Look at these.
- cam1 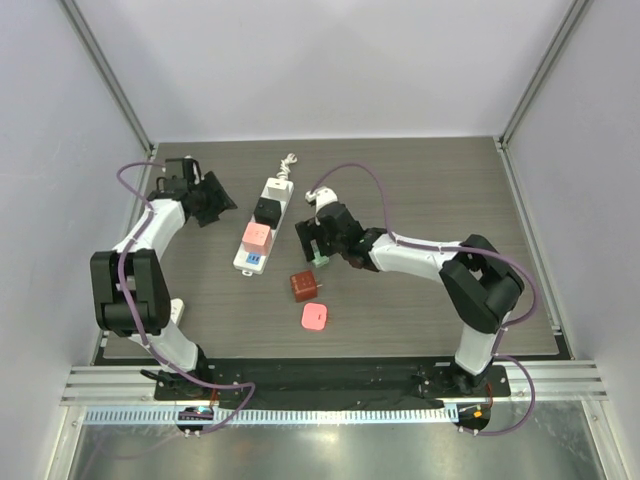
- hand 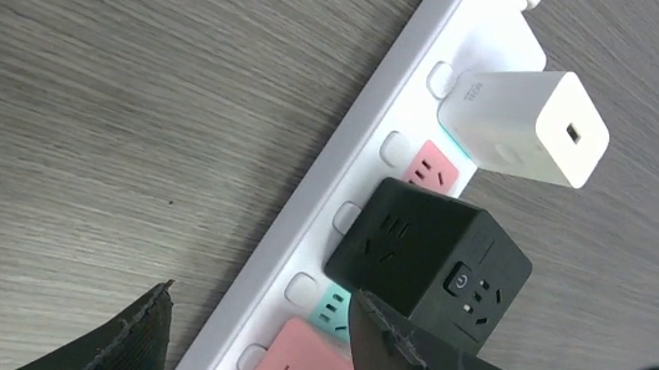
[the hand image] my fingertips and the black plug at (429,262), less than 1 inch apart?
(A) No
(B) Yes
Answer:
A
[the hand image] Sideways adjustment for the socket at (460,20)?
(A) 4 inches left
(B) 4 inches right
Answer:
B
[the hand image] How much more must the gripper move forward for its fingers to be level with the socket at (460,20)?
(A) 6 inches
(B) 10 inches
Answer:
A
